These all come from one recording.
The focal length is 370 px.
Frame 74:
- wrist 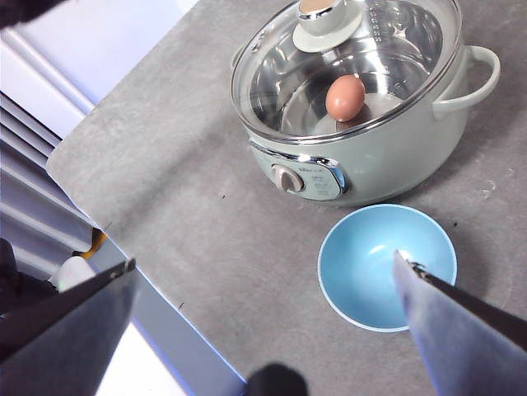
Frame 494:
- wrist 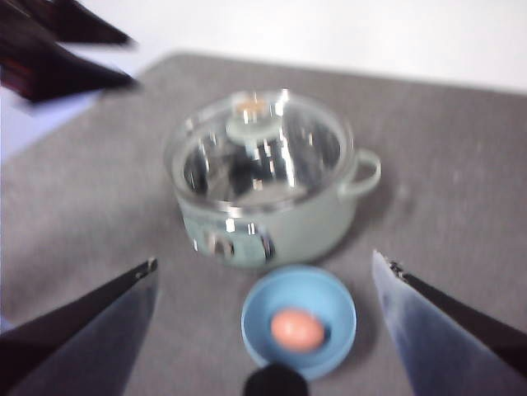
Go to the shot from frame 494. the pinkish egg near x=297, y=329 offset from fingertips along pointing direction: 0.203 m
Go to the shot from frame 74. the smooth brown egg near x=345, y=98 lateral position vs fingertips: 0.085 m right
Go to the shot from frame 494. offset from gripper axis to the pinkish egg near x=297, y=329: 0.029 m right and 0.203 m down
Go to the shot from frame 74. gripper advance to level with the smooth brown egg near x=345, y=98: 0.314 m
